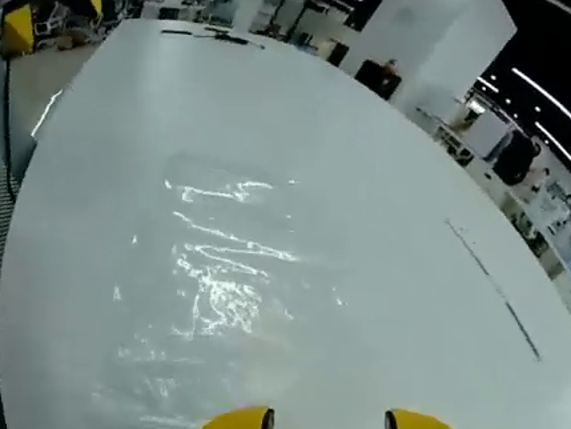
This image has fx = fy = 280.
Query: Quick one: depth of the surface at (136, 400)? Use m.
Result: About 0.106m
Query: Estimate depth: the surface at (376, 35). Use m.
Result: About 2.526m
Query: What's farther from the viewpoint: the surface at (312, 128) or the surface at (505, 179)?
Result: The surface at (505, 179)
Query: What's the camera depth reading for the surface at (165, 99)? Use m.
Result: About 0.360m
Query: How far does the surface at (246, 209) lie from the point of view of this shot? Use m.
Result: About 0.248m
